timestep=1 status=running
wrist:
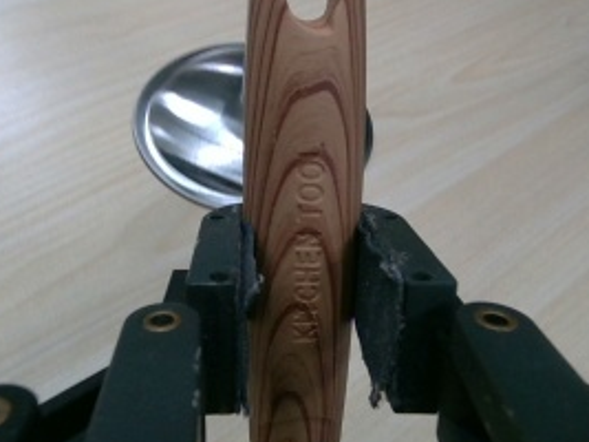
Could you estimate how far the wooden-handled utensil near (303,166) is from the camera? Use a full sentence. The photo places the wooden-handled utensil near (303,166) at a depth of 3.6 in.
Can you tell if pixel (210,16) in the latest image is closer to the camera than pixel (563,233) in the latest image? No
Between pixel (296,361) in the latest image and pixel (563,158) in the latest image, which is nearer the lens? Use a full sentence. Between pixel (296,361) in the latest image and pixel (563,158) in the latest image, the nearer to the camera turns out to be pixel (296,361) in the latest image.
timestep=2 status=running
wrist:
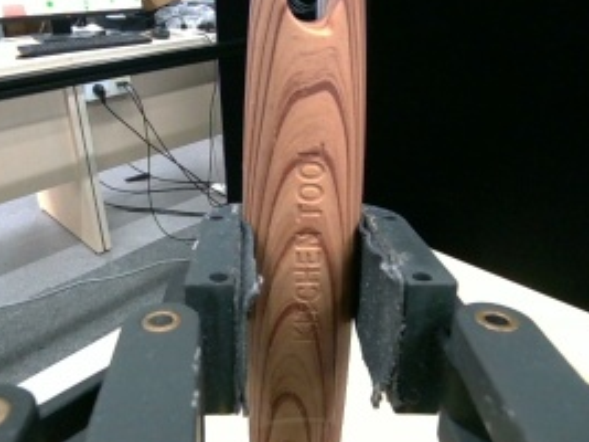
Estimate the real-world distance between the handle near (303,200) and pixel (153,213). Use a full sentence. The estimated distance from pixel (153,213) to the handle near (303,200) is 89.1 in.
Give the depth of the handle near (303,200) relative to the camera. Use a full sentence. The range from the camera to the handle near (303,200) is 3.7 in.
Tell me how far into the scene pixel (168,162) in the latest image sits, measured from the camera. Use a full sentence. The distance between the lens and pixel (168,162) in the latest image is 100.2 in.
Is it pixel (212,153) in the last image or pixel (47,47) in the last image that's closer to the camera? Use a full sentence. For pixel (212,153) in the last image versus pixel (47,47) in the last image, closer to the camera is pixel (47,47) in the last image.
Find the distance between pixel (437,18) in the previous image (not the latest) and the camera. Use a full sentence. Pixel (437,18) in the previous image (not the latest) sits 15.8 in from the camera.
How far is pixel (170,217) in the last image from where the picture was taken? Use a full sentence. From where the picture was taken, pixel (170,217) in the last image is about 87.2 in away.
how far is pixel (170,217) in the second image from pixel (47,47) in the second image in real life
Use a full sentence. The actual distance between pixel (47,47) in the second image and pixel (170,217) in the second image is close to 35.2 in.
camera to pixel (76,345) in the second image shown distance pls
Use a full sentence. The estimated depth of pixel (76,345) in the second image shown from the camera is 58.4 in.
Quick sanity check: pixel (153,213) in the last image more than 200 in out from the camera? No
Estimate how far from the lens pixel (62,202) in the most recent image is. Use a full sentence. Pixel (62,202) in the most recent image lies at roughly 78.9 in from the camera.
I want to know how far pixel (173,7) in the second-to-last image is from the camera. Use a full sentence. The distance from the camera to pixel (173,7) in the second-to-last image is 14.1 in.
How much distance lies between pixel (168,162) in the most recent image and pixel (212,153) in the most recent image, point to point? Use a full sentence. A straight line from pixel (168,162) in the most recent image to pixel (212,153) in the most recent image would be 11.1 in long.
